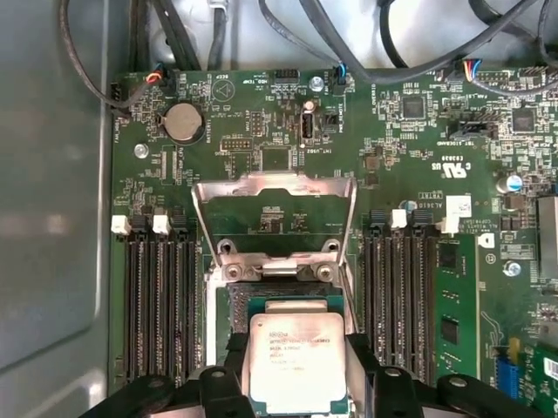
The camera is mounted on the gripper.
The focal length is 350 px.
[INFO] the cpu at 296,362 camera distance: 6.1 inches
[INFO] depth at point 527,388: 6.2 inches
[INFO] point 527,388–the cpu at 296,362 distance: 4.2 inches
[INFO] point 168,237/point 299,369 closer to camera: point 299,369
